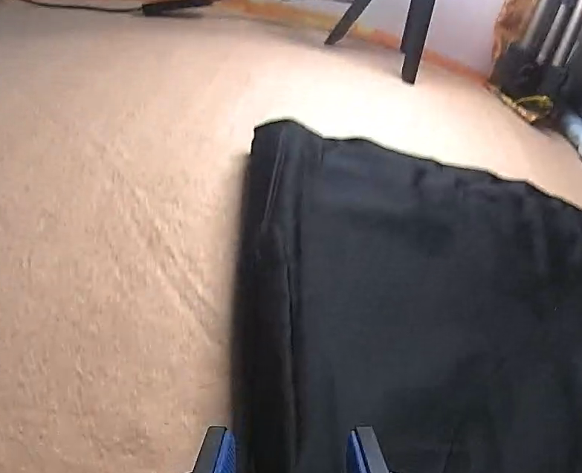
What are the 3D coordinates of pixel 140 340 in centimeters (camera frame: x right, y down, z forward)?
(-6.2, 4.1, 17.6)

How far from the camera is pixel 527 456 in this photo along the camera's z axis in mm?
141

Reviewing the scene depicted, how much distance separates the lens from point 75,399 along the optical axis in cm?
15.2

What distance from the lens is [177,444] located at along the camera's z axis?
5.85 inches

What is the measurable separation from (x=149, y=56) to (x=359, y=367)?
331mm

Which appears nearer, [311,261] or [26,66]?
[311,261]

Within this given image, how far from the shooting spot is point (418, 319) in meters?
0.169

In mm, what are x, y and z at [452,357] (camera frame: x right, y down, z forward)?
(62, 44, 162)

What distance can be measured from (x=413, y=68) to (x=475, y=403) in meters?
0.343

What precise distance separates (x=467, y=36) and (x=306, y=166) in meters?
0.419

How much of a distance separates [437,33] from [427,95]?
160mm

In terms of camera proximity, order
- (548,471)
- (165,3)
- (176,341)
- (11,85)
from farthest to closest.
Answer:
1. (165,3)
2. (11,85)
3. (176,341)
4. (548,471)

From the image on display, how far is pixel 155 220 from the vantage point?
22.6 centimetres

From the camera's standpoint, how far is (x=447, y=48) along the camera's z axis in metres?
0.517

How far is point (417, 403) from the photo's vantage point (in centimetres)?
14.5

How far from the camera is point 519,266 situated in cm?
20.1

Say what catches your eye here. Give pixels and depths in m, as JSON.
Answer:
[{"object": "black pants", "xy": [448, 348], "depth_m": 0.164}]

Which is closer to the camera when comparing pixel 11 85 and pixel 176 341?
pixel 176 341
